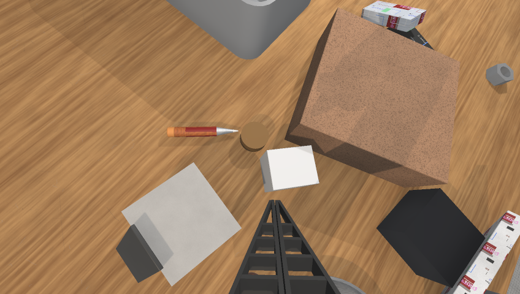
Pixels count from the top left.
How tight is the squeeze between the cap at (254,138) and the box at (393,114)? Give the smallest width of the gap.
0.03 metres
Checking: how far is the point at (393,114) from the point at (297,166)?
0.16 metres
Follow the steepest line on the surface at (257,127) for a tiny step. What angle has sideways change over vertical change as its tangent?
90°
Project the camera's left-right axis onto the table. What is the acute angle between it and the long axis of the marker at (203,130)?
4°
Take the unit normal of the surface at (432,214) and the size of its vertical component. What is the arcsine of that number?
90°
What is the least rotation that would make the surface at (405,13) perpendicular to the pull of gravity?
32°
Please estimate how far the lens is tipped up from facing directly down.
17°
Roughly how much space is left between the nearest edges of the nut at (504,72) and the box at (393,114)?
0.17 metres
